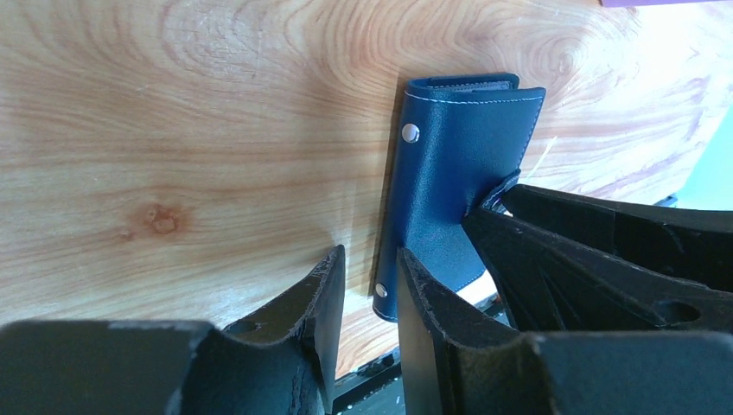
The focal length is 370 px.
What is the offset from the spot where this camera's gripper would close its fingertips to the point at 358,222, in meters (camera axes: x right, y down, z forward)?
(-0.005, -0.013, 0.001)

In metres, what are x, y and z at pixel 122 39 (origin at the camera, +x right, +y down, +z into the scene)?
(-0.053, -0.036, 0.078)

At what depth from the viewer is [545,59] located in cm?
18.2

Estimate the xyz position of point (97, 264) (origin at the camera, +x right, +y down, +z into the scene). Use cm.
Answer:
(-7.1, 1.4, 9.5)

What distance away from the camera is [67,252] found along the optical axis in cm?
9.0

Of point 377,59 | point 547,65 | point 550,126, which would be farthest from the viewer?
point 550,126

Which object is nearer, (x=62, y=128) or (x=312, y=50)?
(x=62, y=128)

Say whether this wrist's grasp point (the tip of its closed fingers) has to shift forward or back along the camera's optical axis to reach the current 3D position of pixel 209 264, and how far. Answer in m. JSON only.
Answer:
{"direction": "back", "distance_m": 0.033}

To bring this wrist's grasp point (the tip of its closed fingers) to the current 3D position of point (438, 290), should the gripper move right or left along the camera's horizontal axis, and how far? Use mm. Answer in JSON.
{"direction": "right", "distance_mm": 19}

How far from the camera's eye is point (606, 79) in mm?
234

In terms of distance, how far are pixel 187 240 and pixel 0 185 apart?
0.136 ft

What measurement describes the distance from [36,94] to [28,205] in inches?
0.96

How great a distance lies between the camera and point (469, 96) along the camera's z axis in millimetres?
131

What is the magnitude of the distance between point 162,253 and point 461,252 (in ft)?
0.421

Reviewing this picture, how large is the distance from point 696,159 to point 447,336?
0.715m

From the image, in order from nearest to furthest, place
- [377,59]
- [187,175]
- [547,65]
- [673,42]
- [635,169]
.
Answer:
[187,175]
[377,59]
[547,65]
[673,42]
[635,169]

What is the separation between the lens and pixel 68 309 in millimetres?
96

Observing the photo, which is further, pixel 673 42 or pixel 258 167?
pixel 673 42

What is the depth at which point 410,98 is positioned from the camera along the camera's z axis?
0.127m

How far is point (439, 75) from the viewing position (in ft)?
0.463

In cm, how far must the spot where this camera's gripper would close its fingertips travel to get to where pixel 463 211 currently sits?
4.7

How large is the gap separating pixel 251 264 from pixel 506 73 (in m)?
0.135

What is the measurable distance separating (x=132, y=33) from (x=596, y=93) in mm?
252

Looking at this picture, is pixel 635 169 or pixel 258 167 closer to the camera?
pixel 258 167

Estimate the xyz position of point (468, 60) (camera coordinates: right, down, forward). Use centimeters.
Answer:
(3.7, -6.0, 14.7)

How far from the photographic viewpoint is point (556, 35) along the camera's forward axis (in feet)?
0.581

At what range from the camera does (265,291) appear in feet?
0.448
